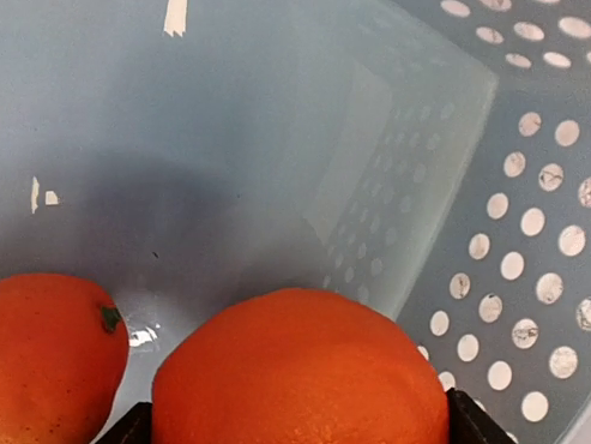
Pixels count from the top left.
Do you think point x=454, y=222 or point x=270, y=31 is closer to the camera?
point x=270, y=31
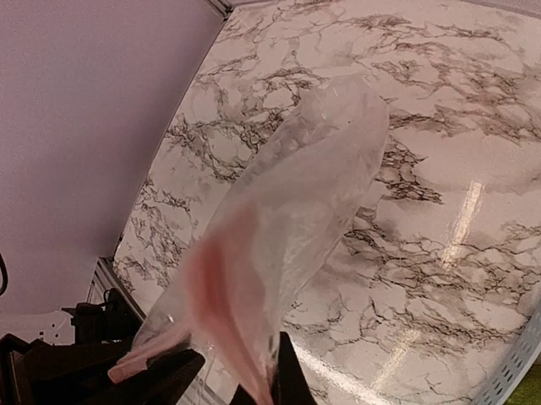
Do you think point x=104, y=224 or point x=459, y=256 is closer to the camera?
point x=459, y=256
